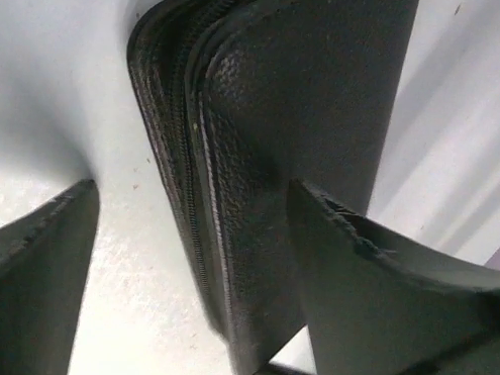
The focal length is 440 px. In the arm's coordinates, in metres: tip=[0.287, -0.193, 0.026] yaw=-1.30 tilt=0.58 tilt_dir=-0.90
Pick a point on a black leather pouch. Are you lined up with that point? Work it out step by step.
Black leather pouch: pixel (268, 51)
Going straight down, the gripper lands at: (190, 190)
Gap right in the image: about 0.022 m
Gap up in the image: about 0.050 m
Image right, in the arm's axes = (cos(yaw), sin(yaw)) = (cos(-1.30), sin(-1.30)) = (0.267, -0.964)
Image up, in the arm's axes = (-sin(yaw), cos(yaw)) = (0.964, 0.267)
Move = gap right * image right + gap up * image up = 0.022 * (0.267, -0.964) + 0.050 * (0.964, 0.267) = (0.054, -0.008) m
Target = tip + move = (0.287, -0.193) + (0.054, -0.008) = (0.341, -0.201) m
Length of the move = sqrt(0.054^2 + (-0.008)^2) = 0.055 m
Lined up (within 0.02 m)? 0.055 >= 0.02, so no
